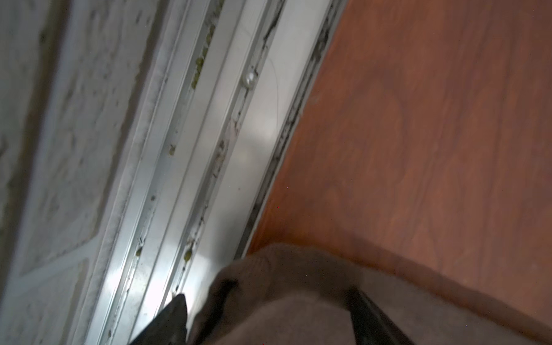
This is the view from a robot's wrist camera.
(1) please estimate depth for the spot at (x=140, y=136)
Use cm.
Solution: Maybe 12.4 centimeters.
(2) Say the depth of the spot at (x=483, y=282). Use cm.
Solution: About 10.1 centimeters.
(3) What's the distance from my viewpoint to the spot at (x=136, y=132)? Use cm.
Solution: 12.2 centimeters or so.
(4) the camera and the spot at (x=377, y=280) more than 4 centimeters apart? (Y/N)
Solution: Y.
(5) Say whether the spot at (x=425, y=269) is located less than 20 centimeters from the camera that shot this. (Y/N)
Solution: Y.
